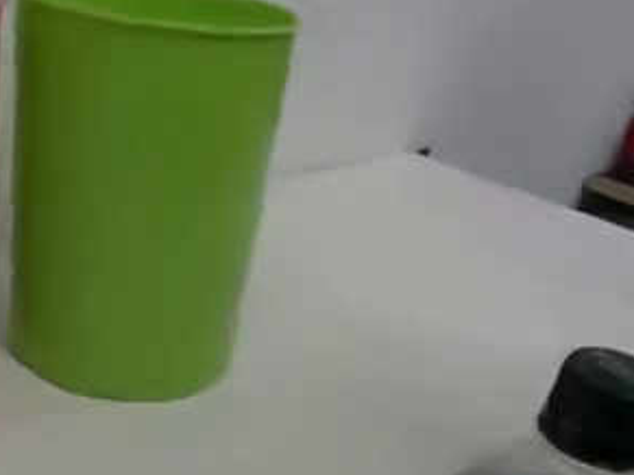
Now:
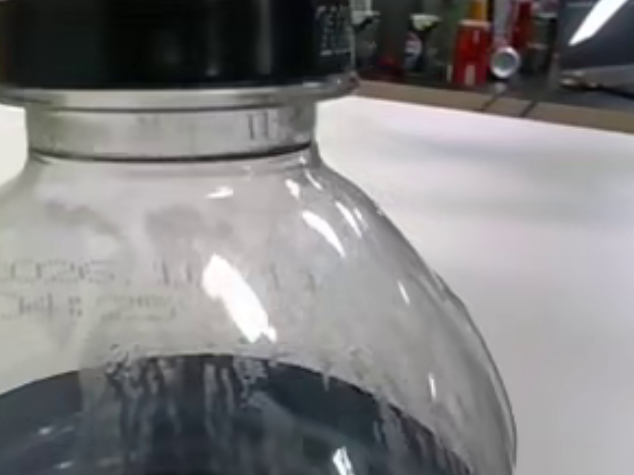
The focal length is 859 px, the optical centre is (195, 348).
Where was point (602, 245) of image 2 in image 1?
out of view
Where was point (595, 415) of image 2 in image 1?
out of view
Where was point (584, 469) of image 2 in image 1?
out of view
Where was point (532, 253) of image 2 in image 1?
out of view
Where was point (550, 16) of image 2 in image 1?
out of view
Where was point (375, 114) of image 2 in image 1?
out of view
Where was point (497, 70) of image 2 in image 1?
out of view
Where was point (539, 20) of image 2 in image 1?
out of view
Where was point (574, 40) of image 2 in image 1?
out of view
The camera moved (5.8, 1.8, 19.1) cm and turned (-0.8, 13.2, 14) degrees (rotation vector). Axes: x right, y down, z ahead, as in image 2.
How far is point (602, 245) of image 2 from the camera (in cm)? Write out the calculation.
Match in image 1: out of view, so can't triangulate
Depth: about 49.8 cm
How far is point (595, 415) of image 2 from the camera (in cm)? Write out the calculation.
Match in image 1: out of view, so can't triangulate
Depth: about 33.2 cm
